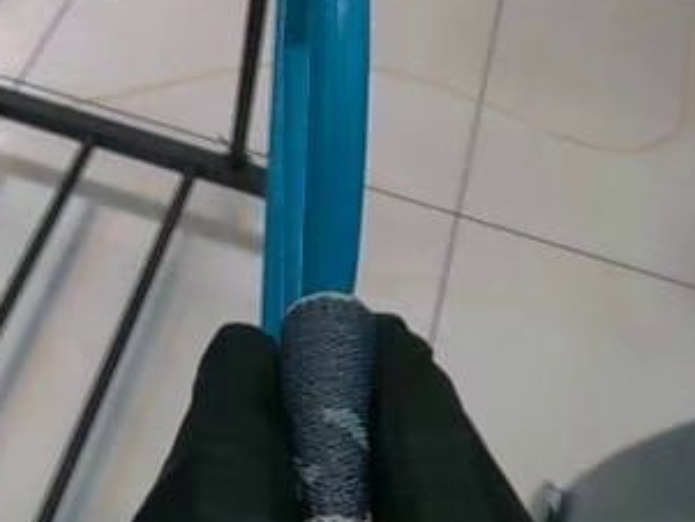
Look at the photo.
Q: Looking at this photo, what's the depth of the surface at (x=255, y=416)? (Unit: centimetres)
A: 8.0
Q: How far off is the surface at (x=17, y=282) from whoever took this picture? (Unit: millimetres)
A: 801
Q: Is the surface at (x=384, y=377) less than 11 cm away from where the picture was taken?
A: Yes.
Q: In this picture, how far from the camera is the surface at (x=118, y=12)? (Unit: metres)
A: 1.126
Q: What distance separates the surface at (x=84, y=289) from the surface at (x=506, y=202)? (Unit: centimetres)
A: 52.1
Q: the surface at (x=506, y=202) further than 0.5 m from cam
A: Yes.
